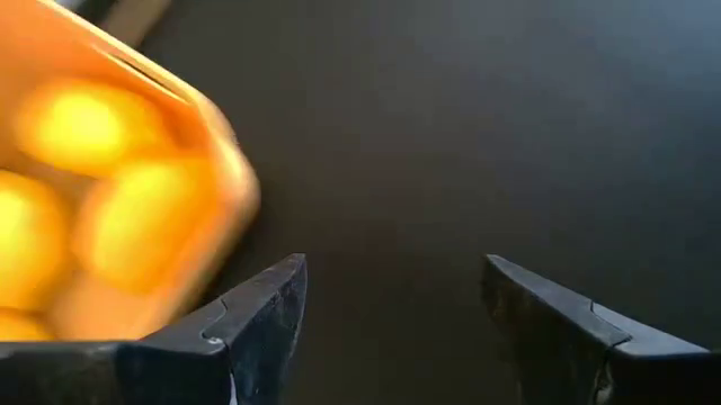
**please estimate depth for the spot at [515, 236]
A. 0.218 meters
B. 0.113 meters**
A

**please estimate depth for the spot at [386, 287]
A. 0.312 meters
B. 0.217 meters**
B

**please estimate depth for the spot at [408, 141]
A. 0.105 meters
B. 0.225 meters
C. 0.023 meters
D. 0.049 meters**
B

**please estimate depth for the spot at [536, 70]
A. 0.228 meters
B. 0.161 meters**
A

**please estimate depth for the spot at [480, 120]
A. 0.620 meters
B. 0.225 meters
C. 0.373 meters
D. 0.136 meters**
B

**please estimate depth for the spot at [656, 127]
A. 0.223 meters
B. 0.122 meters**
A

